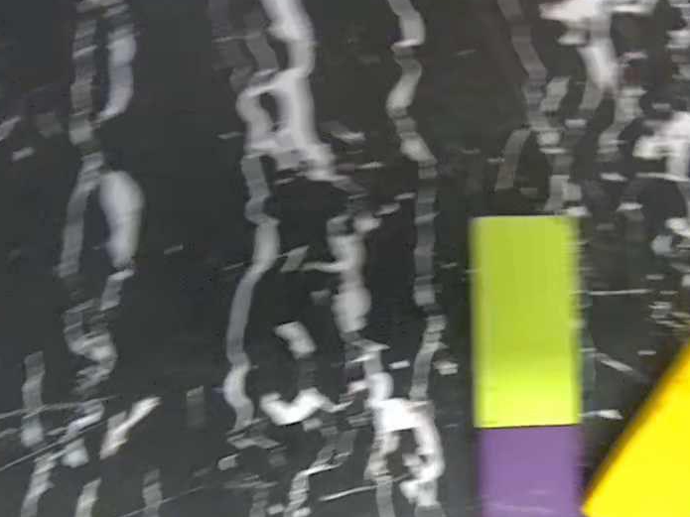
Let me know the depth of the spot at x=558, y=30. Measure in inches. Approx. 9 in
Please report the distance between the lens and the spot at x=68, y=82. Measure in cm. Approx. 25 cm
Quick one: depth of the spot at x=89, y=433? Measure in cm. Approx. 23 cm
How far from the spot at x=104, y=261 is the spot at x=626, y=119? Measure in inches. Approx. 7 in
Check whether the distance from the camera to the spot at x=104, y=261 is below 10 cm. Nope
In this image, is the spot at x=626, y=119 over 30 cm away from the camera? Nope
